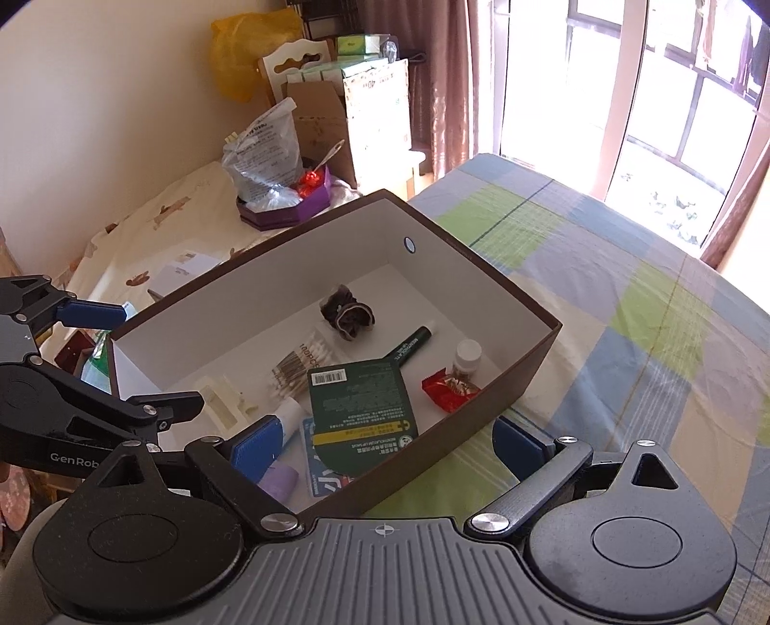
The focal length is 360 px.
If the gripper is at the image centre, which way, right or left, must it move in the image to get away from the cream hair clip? Right.
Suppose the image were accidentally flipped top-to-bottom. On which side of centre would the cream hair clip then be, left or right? Left.
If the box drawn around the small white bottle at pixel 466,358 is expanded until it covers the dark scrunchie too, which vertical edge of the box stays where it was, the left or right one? Right.
